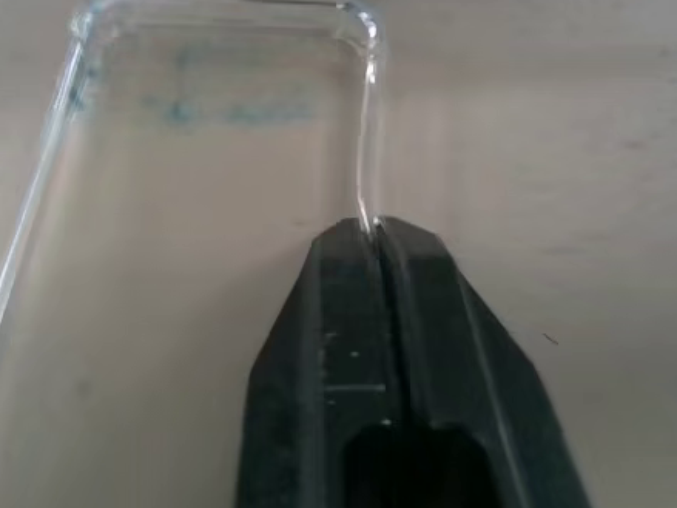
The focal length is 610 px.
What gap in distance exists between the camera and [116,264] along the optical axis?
101 millimetres

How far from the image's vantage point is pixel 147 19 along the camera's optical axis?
0.395ft

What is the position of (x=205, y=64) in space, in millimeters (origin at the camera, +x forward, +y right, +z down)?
(117, -26, -37)

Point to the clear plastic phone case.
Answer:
(202, 149)

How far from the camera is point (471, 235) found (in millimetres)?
99

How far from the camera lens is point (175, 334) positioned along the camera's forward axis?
95 mm

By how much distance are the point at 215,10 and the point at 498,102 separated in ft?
0.196

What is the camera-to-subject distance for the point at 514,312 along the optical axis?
94 millimetres

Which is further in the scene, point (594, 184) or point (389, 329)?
point (594, 184)

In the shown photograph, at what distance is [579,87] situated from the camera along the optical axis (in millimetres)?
111

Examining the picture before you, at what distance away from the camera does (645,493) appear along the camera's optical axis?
0.082 metres

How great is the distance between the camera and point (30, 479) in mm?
88

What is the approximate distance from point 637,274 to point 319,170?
0.177ft

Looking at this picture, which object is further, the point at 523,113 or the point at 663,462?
the point at 523,113

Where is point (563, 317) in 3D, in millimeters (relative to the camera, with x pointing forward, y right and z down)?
(93, 34, 9)

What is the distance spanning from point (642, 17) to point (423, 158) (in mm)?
54

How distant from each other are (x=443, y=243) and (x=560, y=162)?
0.028 m

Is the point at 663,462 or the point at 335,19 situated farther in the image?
the point at 335,19
